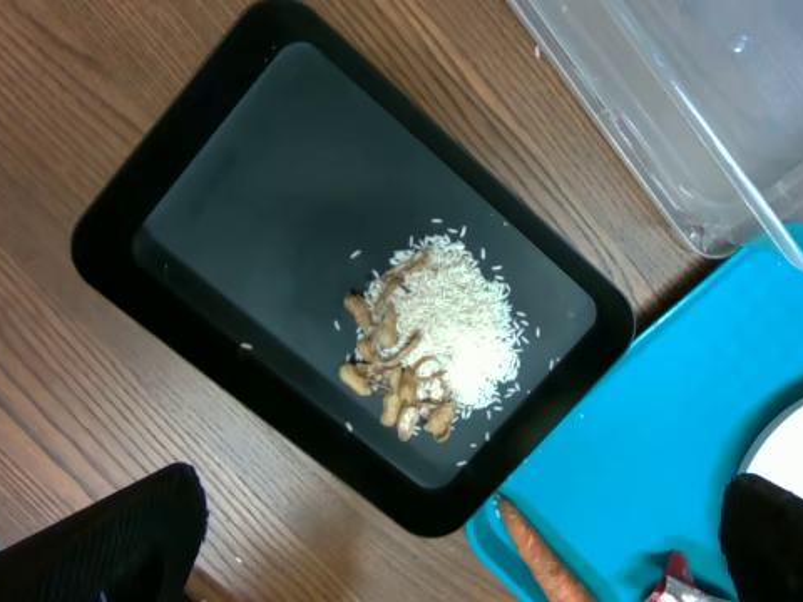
Question: How far is it, along the gripper's heading, from the fingertips to the black tray @ (293, 168), in centimeters? Just the number.
Answer: 25.1

Question: What lateral offset separates the black tray @ (293, 168) from the gripper's fingertips, in centimeters? Just the number. Use signs: + is right.
Answer: -10.1

